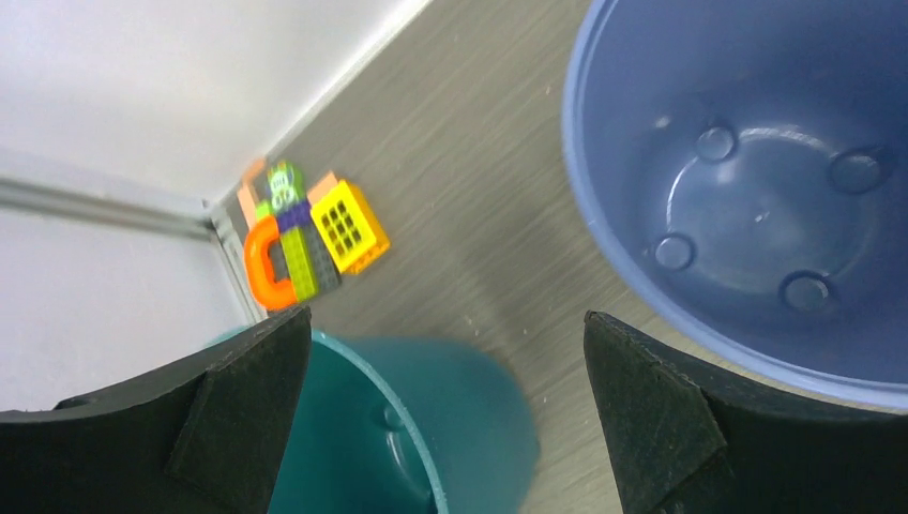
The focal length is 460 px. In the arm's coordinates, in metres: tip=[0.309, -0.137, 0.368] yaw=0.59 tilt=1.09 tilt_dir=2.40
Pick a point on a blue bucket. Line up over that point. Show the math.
Blue bucket: at (736, 117)
Spot straight below the gripper: (594, 331)
Gap right in the picture ≈ 0.140 m
Gap up in the picture ≈ 0.197 m
Picture right, in the arm's axes = (cos(yaw), sin(yaw)) = (cos(0.59), sin(0.59)) = (0.831, 0.556)
Picture up, in the arm's axes = (-sin(yaw), cos(yaw)) = (-0.556, 0.831)
Move = gap right × picture right + gap up × picture up = 0.140 × (0.831, 0.556) + 0.197 × (-0.556, 0.831) = (0.007, 0.242) m
Target = tip + move = (0.309, -0.137) + (0.007, 0.242) = (0.316, 0.105) m
Length of the move = √(0.007² + 0.242²) = 0.242 m
Lined up before moving (within 0.02 m)? 0.242 ≥ 0.02, so no
